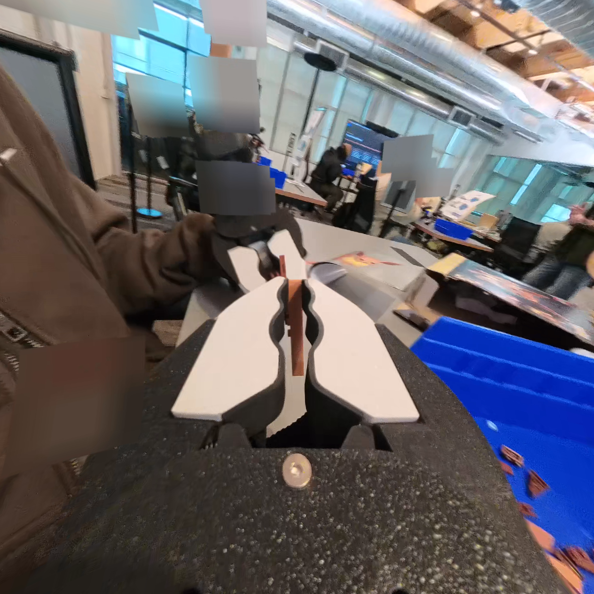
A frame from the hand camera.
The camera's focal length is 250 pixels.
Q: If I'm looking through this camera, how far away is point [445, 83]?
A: about 4.41 meters
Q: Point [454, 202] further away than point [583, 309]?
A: yes
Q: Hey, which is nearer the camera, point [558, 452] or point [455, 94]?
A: point [558, 452]
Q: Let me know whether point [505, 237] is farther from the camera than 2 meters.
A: yes
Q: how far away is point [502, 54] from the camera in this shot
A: about 4.19 meters
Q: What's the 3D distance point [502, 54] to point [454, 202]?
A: about 3.75 meters
